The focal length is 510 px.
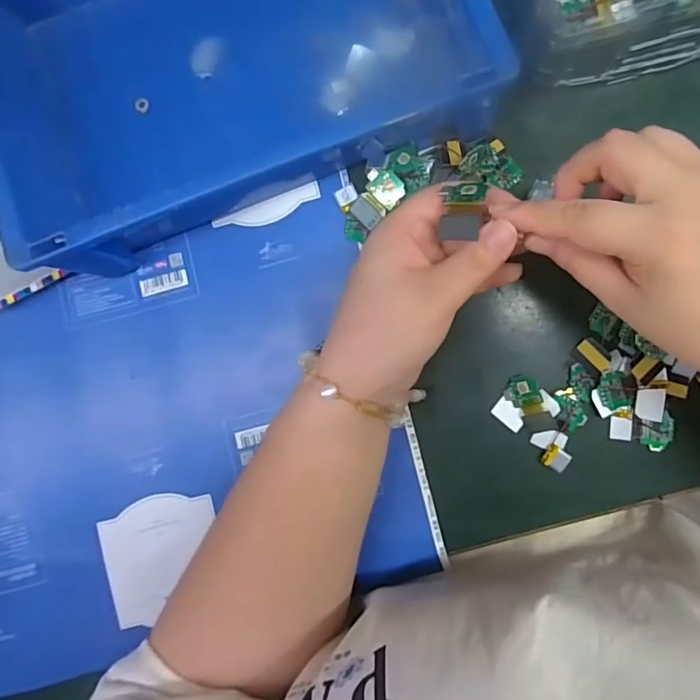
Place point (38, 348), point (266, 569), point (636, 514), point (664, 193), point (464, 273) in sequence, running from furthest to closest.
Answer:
point (38, 348), point (636, 514), point (266, 569), point (464, 273), point (664, 193)

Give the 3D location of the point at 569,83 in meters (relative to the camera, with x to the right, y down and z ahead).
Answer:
(0.141, -0.171, 0.287)

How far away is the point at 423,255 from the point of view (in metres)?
0.256

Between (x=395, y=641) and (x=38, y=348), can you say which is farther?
(x=38, y=348)

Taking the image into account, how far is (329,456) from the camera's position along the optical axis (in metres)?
0.285

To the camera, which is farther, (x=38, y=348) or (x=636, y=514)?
(x=38, y=348)

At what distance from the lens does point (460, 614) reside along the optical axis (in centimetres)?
25.1

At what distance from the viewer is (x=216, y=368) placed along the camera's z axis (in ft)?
1.222

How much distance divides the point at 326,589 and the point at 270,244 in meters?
0.213

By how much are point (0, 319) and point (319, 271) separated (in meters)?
0.219

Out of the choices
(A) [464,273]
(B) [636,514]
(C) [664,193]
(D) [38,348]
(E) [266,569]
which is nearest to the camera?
(C) [664,193]

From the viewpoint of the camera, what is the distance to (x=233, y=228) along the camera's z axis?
36.0cm

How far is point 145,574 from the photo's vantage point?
38.2cm

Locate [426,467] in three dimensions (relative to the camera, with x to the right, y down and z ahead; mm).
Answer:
(54, 75, 344)

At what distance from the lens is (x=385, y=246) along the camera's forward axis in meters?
0.253

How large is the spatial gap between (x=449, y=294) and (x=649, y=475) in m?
0.197

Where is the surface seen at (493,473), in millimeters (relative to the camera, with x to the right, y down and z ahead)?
(99, 80, 338)

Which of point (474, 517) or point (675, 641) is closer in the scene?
point (675, 641)

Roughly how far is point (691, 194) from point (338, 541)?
10.18 inches

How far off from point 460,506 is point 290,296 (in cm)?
18.0

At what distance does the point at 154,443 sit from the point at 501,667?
260mm

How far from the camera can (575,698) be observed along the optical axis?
0.675ft

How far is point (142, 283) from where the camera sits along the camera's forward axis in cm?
37.3
